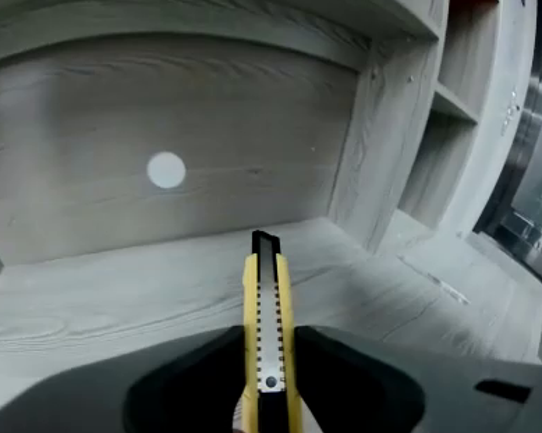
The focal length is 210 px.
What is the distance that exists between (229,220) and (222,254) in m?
0.063

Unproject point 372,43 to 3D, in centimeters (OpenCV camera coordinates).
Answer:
(16.0, -27.6, 26.3)

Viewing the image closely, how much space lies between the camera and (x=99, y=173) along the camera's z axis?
225 millimetres

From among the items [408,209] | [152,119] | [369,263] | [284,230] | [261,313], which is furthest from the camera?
[408,209]

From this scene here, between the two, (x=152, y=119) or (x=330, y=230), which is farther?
(x=330, y=230)

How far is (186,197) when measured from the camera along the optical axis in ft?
0.974

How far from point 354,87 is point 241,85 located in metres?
0.194

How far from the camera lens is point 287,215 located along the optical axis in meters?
0.398

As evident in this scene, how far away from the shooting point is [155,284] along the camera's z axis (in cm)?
24.3

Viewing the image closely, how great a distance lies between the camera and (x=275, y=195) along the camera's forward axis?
0.363 metres

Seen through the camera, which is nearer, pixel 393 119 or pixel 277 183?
pixel 393 119

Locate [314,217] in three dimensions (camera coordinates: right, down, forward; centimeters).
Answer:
(9.0, 0.2, 43.2)

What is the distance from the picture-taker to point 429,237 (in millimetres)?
424

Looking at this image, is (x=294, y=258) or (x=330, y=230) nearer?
(x=294, y=258)

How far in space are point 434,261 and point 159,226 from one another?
0.498 m

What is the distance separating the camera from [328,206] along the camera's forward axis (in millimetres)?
434

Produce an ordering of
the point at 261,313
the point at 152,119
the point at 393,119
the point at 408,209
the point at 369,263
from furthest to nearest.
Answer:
the point at 408,209
the point at 369,263
the point at 393,119
the point at 152,119
the point at 261,313

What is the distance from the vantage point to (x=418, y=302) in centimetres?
25.5

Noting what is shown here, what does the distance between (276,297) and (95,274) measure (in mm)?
279

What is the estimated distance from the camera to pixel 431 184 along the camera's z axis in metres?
0.446

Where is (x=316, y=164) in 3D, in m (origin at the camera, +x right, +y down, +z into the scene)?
(0.082, -0.093, 0.367)

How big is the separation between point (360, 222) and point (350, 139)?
149mm

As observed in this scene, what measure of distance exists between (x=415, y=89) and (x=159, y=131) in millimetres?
337
